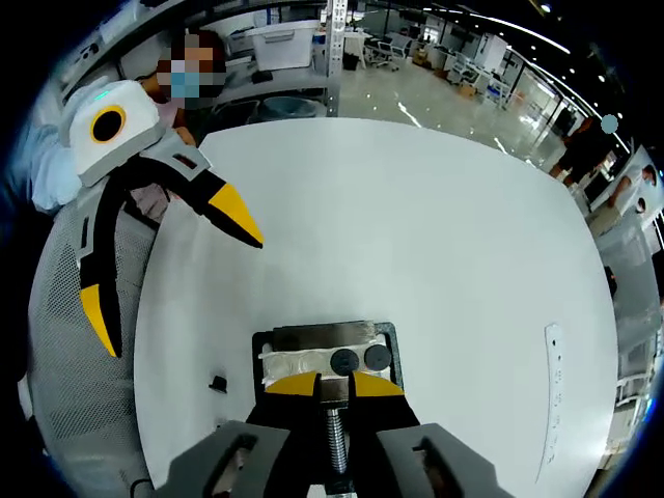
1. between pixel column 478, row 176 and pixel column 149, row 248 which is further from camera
pixel column 478, row 176
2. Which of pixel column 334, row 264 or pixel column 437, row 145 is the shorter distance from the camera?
pixel column 334, row 264
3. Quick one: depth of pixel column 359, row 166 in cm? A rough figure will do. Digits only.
31
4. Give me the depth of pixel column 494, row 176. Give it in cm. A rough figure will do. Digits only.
34
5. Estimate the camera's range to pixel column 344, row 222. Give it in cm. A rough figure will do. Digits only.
26
